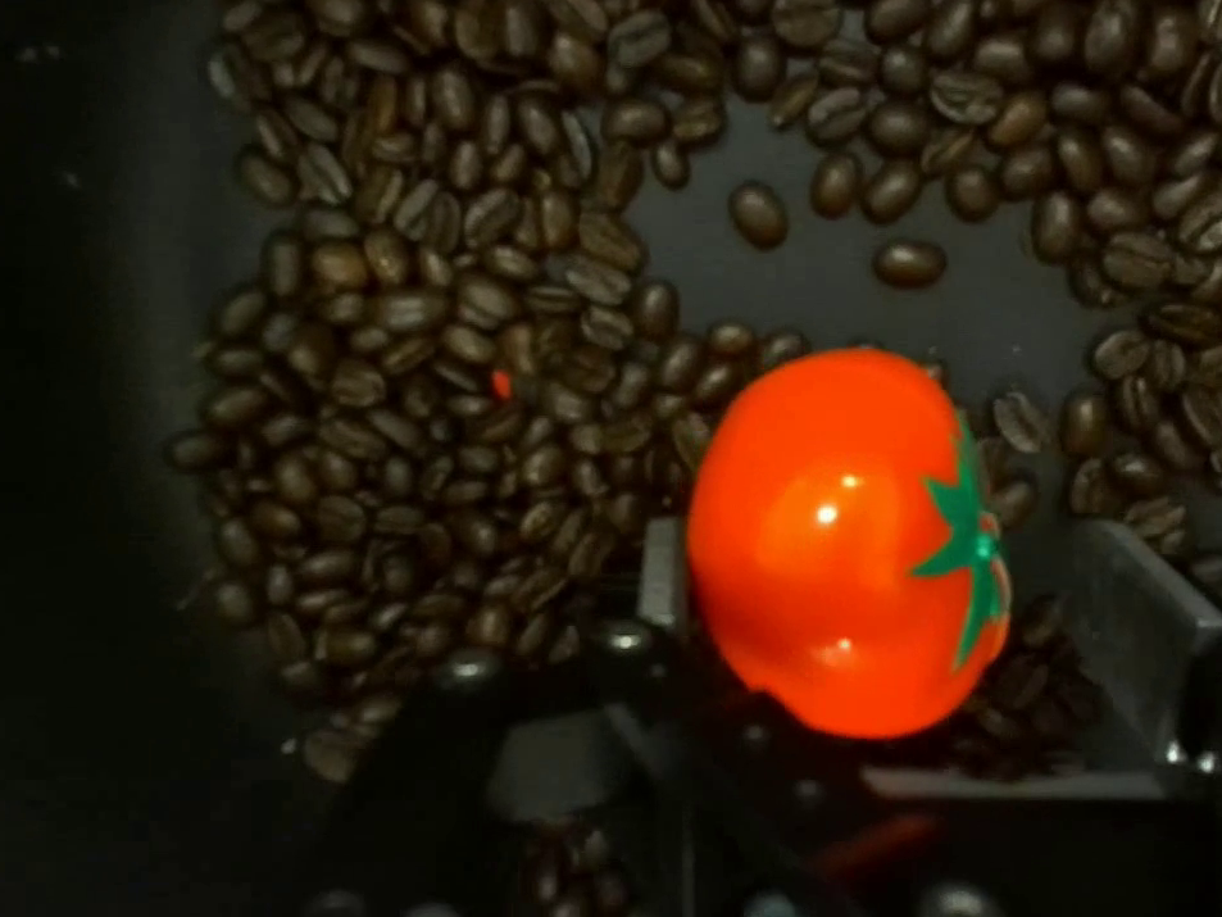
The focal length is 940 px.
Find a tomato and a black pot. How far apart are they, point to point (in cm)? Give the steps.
Tomato: at (841, 530), depth ≈ 13.2 cm
Black pot: at (101, 799), depth ≈ 15.1 cm
Gap across the image ≈ 12.4 cm
Depth gap = 15.1 - 13.2 = 1.9 cm
Total distance = √(gap across the image² + depth gap²) = √(12.4² + 1.9²) = 12.5 cm
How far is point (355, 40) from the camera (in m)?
0.16
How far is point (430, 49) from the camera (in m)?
0.16
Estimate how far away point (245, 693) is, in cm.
17.7
